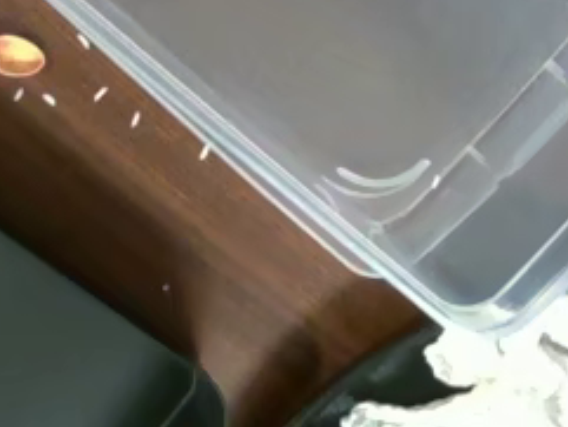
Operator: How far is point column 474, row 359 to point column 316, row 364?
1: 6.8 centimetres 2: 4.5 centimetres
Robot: 1
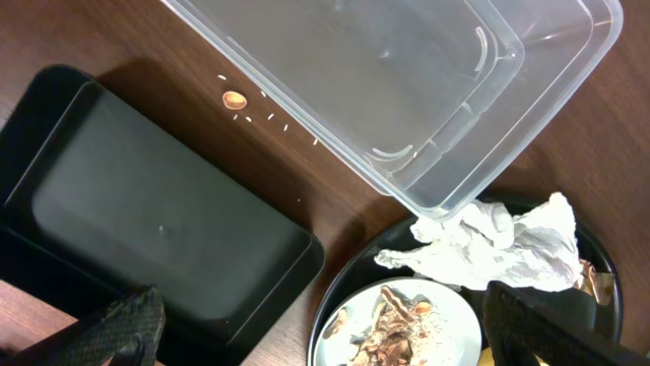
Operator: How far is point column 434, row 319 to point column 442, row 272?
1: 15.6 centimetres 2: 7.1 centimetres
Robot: 2
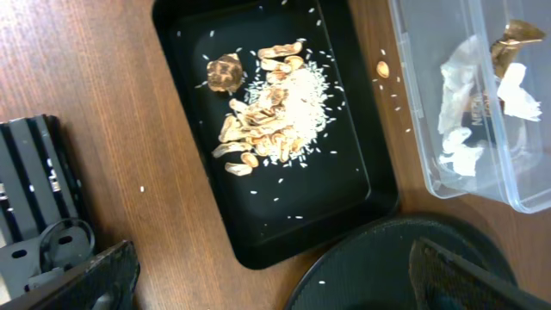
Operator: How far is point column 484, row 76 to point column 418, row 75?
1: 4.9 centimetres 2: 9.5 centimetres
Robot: 2
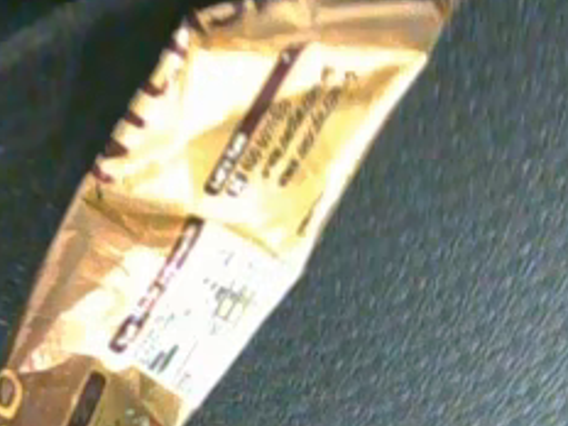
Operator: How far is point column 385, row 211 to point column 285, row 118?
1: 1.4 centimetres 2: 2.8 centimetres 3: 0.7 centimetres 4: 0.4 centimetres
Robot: 2
